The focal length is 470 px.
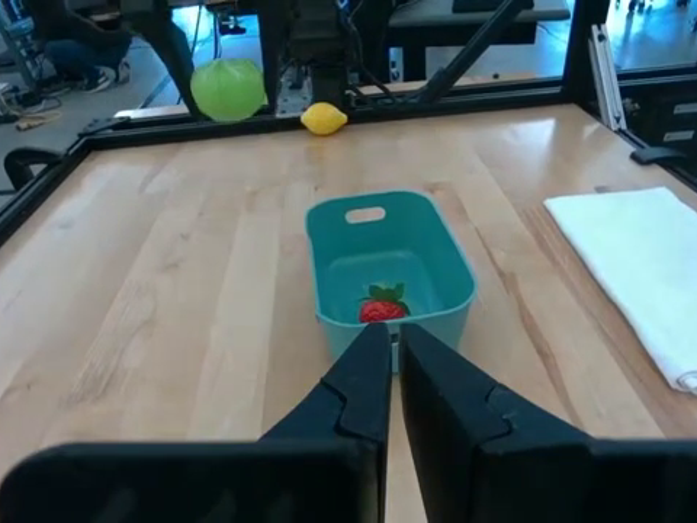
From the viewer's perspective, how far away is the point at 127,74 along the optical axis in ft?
13.583

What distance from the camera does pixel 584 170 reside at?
509mm

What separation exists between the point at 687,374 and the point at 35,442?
1.305 feet

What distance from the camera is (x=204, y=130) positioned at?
0.674 m

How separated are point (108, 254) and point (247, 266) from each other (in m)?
0.147

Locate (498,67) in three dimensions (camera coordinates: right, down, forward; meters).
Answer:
(0.260, -0.335, 0.810)

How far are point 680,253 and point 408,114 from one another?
40.7cm

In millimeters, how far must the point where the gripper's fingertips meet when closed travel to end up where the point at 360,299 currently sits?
257

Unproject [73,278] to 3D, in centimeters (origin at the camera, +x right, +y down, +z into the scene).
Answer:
(-25.0, 1.5, 42.6)

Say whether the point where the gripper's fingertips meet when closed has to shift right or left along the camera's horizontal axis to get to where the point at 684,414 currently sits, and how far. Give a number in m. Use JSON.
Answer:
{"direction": "right", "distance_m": 0.179}

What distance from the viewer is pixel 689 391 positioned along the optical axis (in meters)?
0.271

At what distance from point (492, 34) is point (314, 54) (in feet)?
0.802

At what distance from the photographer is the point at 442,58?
3.230 feet

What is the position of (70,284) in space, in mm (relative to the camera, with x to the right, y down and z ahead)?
(-249, 20, 420)

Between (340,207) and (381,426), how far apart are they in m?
0.326

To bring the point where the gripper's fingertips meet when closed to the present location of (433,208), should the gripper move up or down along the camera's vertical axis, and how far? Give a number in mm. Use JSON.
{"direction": "up", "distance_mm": 60}

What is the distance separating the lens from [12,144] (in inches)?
119.26

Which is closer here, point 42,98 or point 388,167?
point 388,167

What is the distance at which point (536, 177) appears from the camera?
1.656ft

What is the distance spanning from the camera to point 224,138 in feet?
2.190

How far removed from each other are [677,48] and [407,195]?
3801 millimetres

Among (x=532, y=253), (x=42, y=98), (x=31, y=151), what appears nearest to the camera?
(x=532, y=253)

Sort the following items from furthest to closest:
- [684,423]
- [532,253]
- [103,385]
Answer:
1. [532,253]
2. [103,385]
3. [684,423]

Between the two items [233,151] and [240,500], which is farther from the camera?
[233,151]

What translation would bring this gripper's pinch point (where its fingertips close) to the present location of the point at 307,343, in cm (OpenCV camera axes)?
(-4.1, 3.8, 22.6)

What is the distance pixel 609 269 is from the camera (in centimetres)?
36.3

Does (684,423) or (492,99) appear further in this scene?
(492,99)
